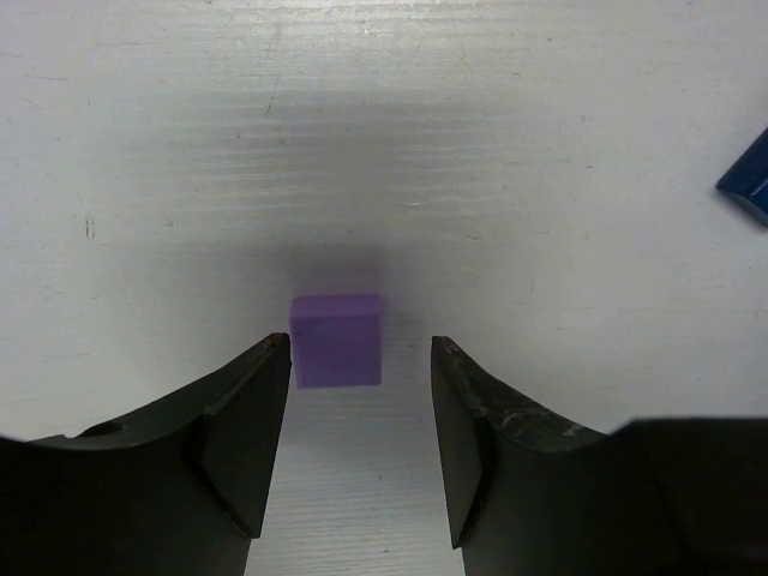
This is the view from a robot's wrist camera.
1. What's the lateral misalignment of the purple block relative to the jaws? Use a full sentence.
The left-right offset of the purple block with respect to the end effector is 0.8 cm to the left.
2. Give the along-axis distance from the fingertip plane to the purple block. Use a full sentence.
In the gripper's forward direction, the gap from the tips to the purple block measures 0.7 cm.
